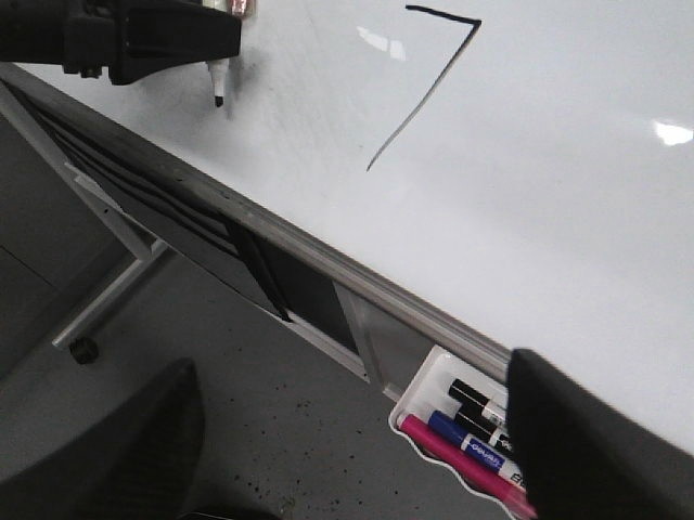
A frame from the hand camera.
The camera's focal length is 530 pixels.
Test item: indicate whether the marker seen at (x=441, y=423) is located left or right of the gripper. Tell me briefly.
Relative to the end effector, the marker seen at (x=441, y=423) falls on the right.
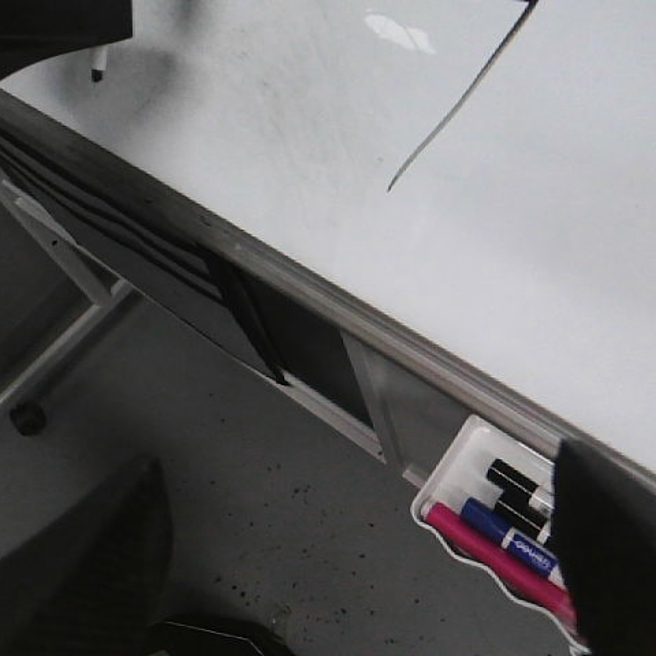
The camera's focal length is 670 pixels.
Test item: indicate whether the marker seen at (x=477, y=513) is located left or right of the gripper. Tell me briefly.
Relative to the end effector, the marker seen at (x=477, y=513) falls on the right.
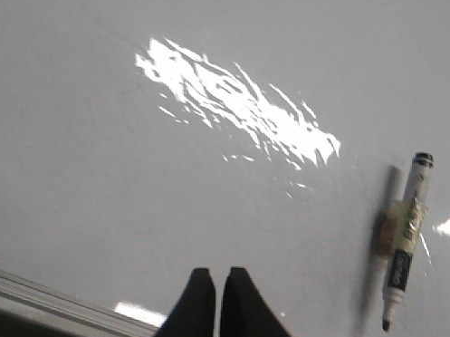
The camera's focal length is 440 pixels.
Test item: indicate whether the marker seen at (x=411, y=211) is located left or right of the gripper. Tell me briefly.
Relative to the end effector, the marker seen at (x=411, y=211) falls on the right.
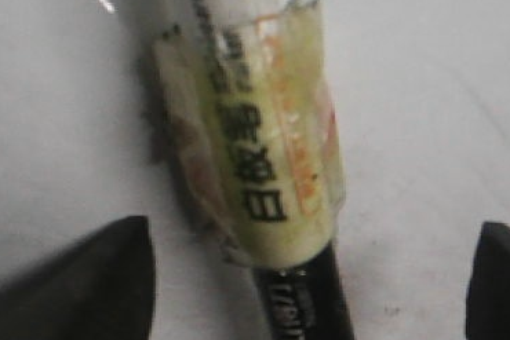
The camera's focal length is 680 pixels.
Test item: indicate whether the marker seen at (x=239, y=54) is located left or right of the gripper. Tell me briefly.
Relative to the end effector, the marker seen at (x=239, y=54) falls on the left.
